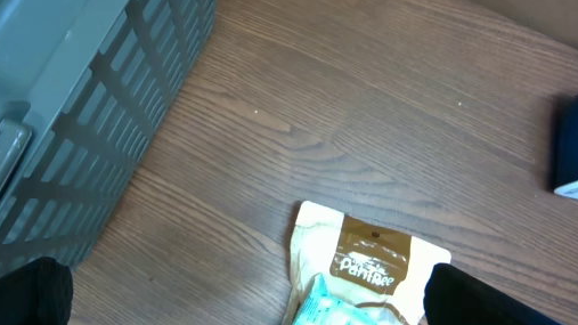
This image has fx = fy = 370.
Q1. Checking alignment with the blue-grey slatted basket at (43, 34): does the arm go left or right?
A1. left

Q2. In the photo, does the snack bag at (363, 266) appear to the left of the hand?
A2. no

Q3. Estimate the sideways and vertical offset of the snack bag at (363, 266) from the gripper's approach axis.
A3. right 11.4 cm, then down 18.3 cm

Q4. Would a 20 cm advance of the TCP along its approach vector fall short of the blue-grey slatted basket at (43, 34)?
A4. yes

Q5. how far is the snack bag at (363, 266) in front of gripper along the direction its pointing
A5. ~19.6 cm

